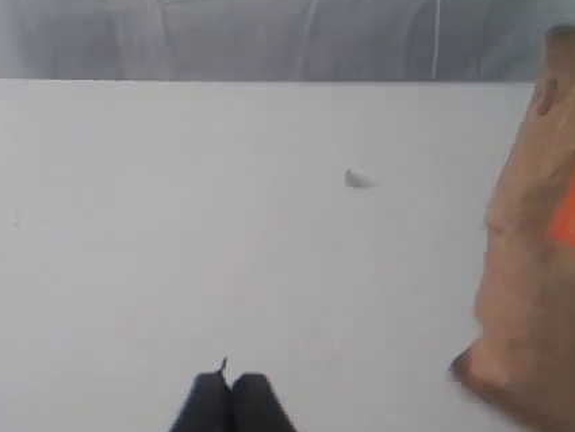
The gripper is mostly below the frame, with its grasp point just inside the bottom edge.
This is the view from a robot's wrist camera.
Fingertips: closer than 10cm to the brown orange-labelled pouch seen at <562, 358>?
No.
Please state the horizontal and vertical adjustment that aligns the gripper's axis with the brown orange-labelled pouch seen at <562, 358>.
Right by 14.7cm; down by 7.8cm.
